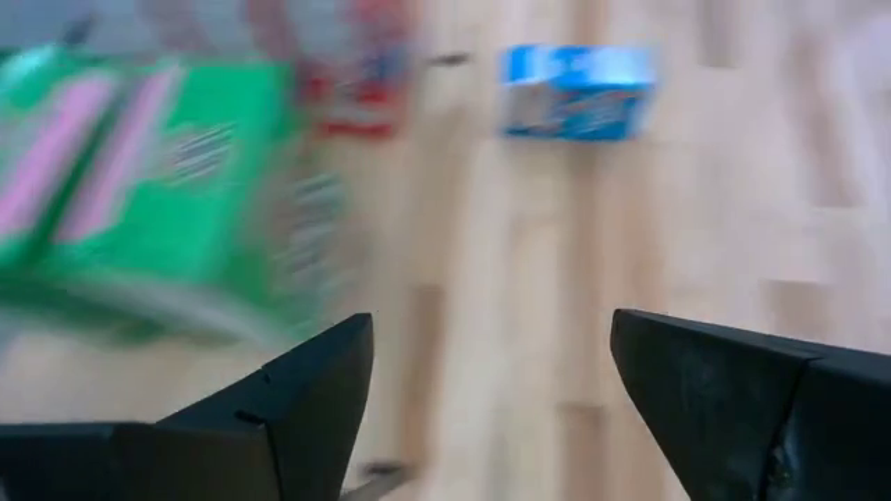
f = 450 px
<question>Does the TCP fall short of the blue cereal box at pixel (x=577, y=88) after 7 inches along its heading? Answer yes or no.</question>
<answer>Yes.</answer>
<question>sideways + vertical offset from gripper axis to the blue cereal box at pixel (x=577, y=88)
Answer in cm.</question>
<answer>9.5 to the right and 5.8 up</answer>
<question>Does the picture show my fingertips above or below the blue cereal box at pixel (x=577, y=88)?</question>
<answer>Below.</answer>
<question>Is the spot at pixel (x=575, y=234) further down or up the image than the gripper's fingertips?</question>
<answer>Up.</answer>
